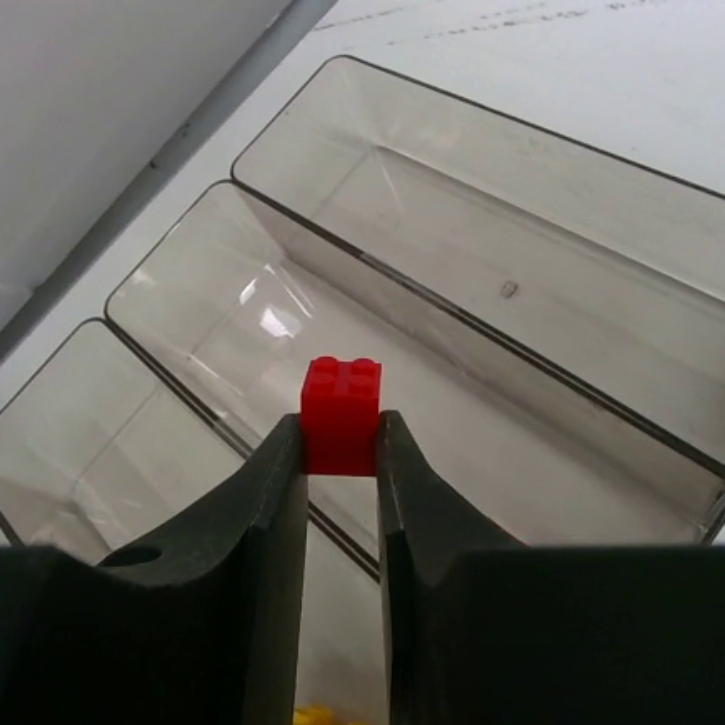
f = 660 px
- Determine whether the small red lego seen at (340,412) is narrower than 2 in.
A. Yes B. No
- A. Yes
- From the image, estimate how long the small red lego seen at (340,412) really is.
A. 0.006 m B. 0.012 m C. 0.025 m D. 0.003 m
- C. 0.025 m
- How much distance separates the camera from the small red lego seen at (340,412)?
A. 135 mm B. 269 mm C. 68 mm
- A. 135 mm
